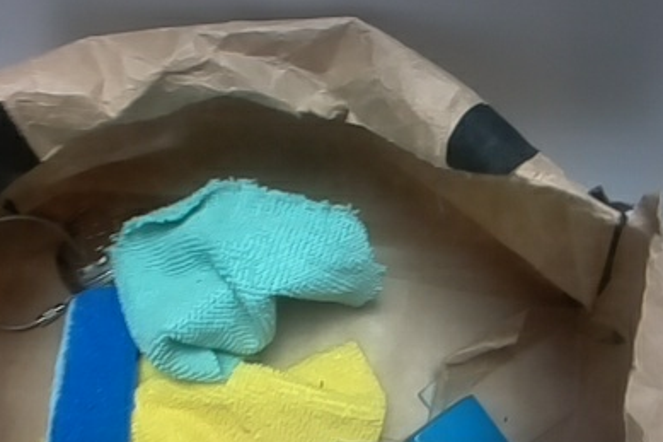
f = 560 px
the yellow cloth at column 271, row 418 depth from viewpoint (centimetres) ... 20.8
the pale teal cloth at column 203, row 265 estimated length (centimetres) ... 9.0
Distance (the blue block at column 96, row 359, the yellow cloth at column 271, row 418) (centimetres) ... 6.9
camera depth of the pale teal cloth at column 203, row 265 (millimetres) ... 201
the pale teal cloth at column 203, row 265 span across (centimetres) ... 5.7
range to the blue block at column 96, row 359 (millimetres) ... 210
